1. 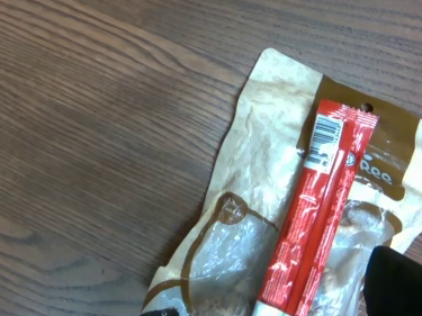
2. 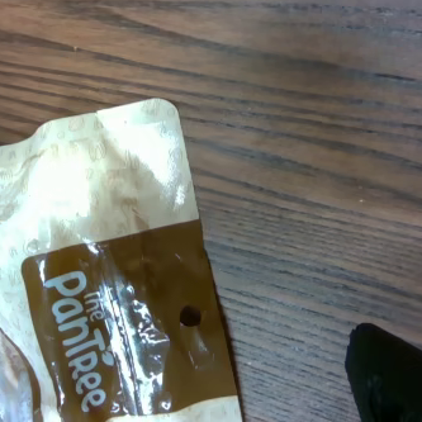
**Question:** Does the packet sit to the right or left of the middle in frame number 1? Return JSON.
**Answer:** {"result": "right"}

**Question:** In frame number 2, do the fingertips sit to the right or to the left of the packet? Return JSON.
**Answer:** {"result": "right"}

